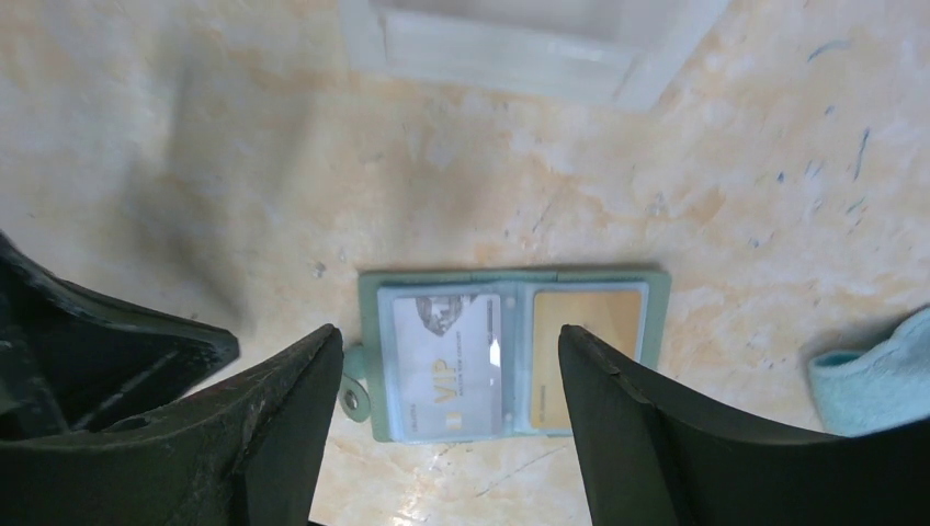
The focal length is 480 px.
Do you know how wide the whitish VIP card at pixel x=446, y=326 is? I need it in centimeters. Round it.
about 5 cm

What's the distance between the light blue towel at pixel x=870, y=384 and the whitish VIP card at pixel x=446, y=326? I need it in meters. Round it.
about 0.23 m

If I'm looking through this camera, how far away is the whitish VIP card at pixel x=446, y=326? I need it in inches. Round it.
about 10 in

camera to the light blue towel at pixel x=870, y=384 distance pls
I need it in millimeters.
about 250 mm

